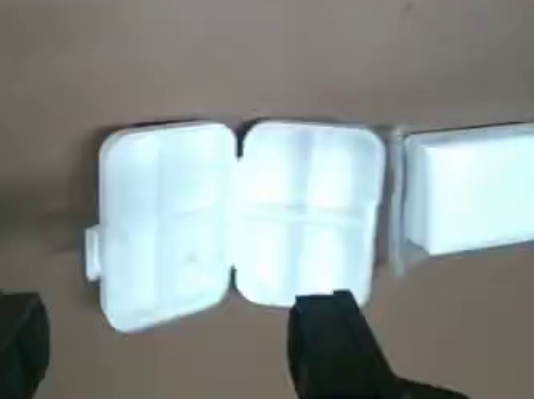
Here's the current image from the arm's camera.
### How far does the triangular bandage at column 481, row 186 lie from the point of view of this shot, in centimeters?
36.0 centimeters

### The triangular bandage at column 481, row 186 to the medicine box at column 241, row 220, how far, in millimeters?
142 millimeters

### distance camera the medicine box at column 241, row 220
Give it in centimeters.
34.7 centimeters

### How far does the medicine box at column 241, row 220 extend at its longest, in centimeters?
15.7 centimeters

